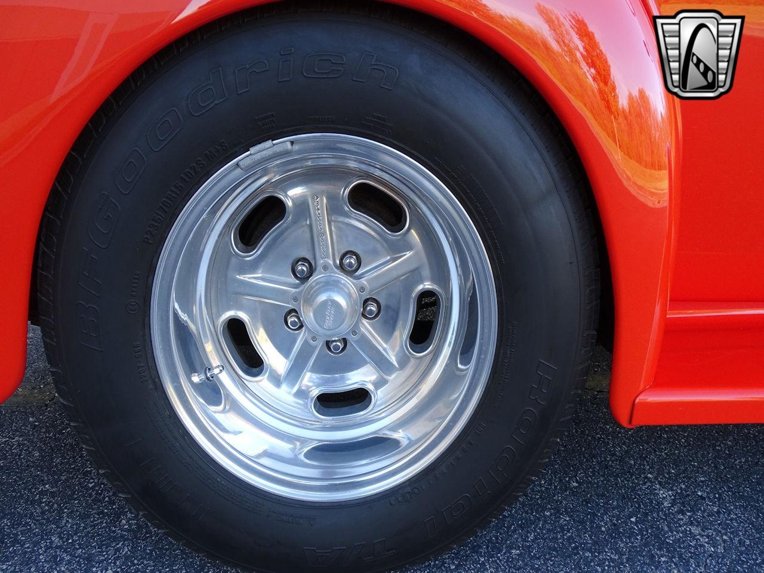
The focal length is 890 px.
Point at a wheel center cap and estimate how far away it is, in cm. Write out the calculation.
Location: (330, 305)
Opposite edges: (327, 335), (332, 274)
Size in pixels = sqrt((332 - 327)**2 + (335 - 274)**2) = 61 px
True size ~ 7.2 cm
Depth = focal length * true size / size in pixels = 890 * 7.2 / 61 = 105.0 cm
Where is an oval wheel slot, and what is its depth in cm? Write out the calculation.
Location: (342, 403)
Opposite edges: (313, 406), (370, 398)
Size in pixels = sqrt((370 - 313)**2 + (406 - 398)**2) = 58 px
True size ~ 7.3 cm
Depth = focal length * true size / size in pixels = 890 * 7.3 / 58 = 112.0 cm
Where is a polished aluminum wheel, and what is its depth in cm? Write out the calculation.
Location: (324, 317)
Opposite edges: (316, 133), (330, 501)
Size in pixels = sqrt((330 - 316)**2 + (501 - 133)**2) = 368 px
True size ~ 43.2 cm
Depth = focal length * true size / size in pixels = 890 * 43.2 / 368 = 104.5 cm
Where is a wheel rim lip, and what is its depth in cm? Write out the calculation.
Location: (270, 473)
Opposite edges: (160, 375), (493, 348)
Size in pixels = sqrt((493 - 160)**2 + (375 - 348)**2) = 334 px
True size ~ 37.9 cm
Depth = focal length * true size / size in pixels = 890 * 37.9 / 334 = 101.0 cm
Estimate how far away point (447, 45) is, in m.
0.895
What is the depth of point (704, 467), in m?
1.210
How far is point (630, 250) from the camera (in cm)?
92.2
